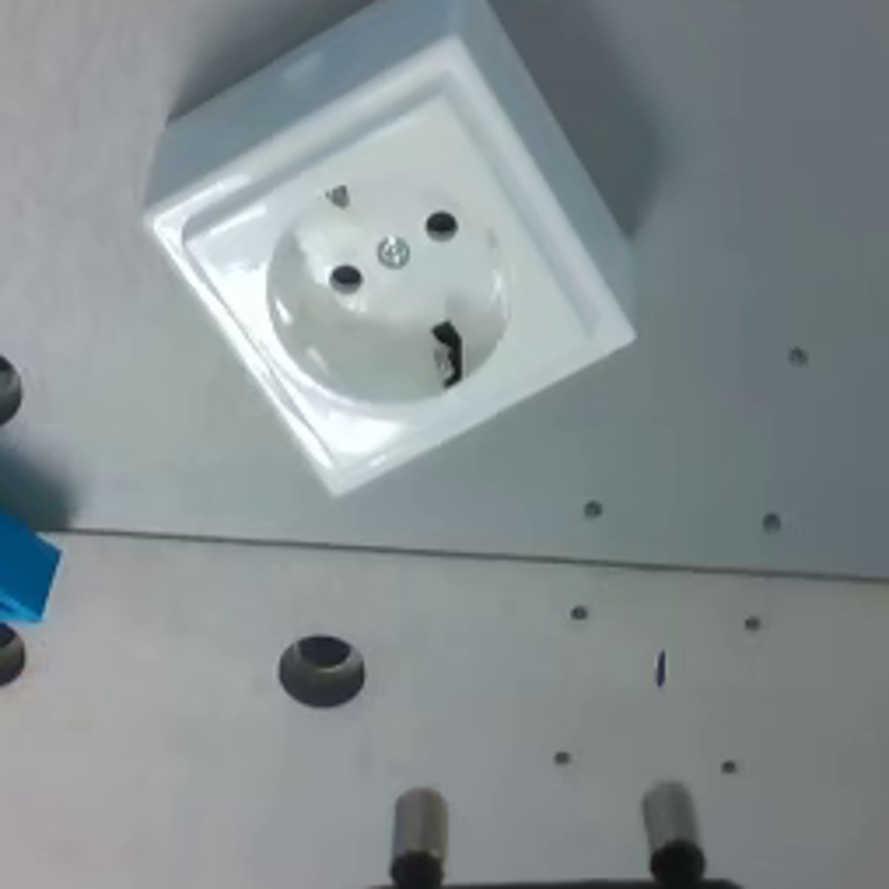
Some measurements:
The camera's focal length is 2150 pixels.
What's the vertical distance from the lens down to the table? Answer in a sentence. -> The camera is 37.5 centimetres above the table.
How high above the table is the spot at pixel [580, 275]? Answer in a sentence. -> The spot at pixel [580, 275] is 4.9 centimetres above the table.
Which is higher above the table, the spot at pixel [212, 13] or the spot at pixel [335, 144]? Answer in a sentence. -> Of the spot at pixel [212, 13] and the spot at pixel [335, 144], the spot at pixel [335, 144] is higher.
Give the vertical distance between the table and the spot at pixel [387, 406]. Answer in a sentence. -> Measured up from the table, the spot at pixel [387, 406] is at 5.0 centimetres.
